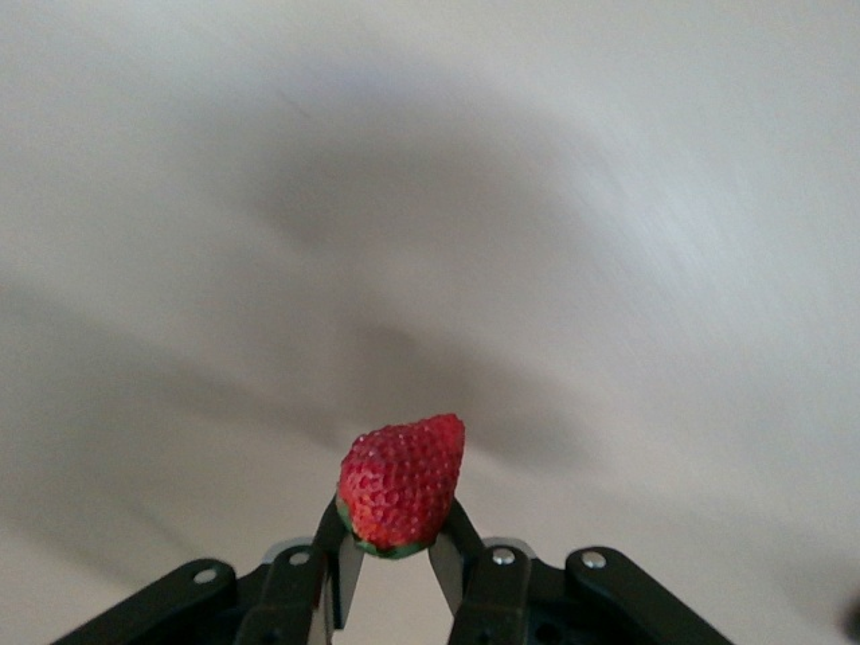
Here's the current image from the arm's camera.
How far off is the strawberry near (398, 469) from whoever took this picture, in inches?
Approximately 5.0in.
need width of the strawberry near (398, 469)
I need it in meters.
Approximately 0.029m.
